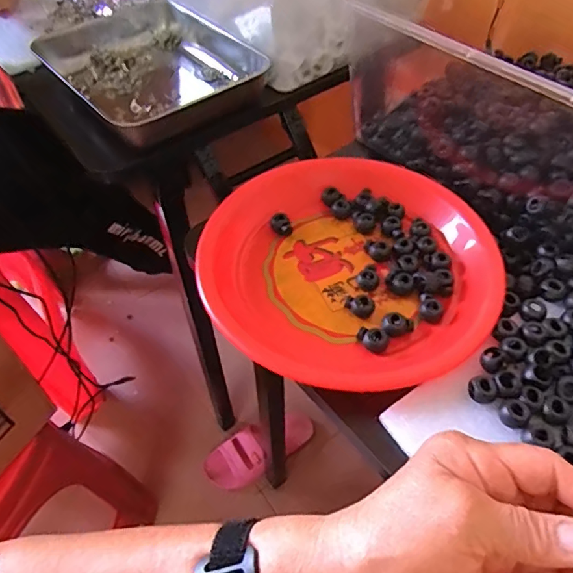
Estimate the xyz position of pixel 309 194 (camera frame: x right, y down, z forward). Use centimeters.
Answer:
(2.1, -8.5, 45.4)

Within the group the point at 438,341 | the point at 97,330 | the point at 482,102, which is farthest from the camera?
the point at 97,330

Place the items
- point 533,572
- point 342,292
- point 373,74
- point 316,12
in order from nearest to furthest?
point 533,572 → point 342,292 → point 316,12 → point 373,74

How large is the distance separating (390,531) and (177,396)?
906 mm

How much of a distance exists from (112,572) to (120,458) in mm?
828

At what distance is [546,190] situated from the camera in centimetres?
40.4

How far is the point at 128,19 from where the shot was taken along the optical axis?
0.650 metres

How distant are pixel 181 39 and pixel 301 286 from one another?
474mm

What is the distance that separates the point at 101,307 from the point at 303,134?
2.551ft

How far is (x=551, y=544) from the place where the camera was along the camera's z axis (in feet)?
0.746

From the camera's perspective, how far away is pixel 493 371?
32.9cm

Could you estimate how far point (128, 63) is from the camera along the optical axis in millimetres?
630

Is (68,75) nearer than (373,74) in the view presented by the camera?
Yes

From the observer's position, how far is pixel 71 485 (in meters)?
0.699

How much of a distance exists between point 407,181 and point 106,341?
960mm

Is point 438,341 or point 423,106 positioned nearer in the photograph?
point 438,341

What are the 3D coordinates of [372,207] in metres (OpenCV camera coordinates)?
(0.075, -0.069, 0.434)

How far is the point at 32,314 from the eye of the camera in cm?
81.0

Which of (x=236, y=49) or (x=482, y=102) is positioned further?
(x=236, y=49)

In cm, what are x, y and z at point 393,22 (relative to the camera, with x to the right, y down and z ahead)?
(7.3, -18.2, 33.7)

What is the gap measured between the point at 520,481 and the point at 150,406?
938mm

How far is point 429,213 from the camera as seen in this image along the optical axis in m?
0.437

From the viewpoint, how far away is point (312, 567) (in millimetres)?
244
